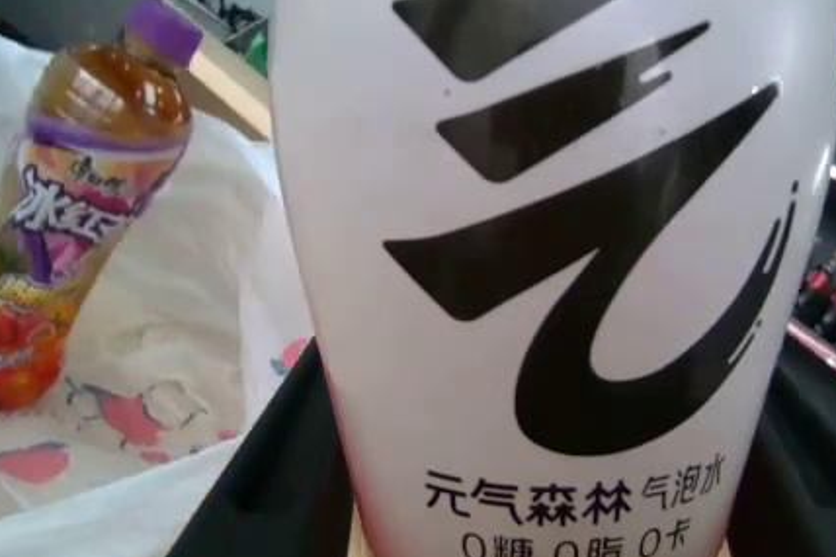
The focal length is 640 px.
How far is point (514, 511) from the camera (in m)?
0.073
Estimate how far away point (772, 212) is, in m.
0.063
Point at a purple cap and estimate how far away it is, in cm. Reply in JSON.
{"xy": [159, 24], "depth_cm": 29.6}
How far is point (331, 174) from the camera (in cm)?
6.1
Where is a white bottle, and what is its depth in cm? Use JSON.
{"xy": [557, 149], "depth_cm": 5.5}
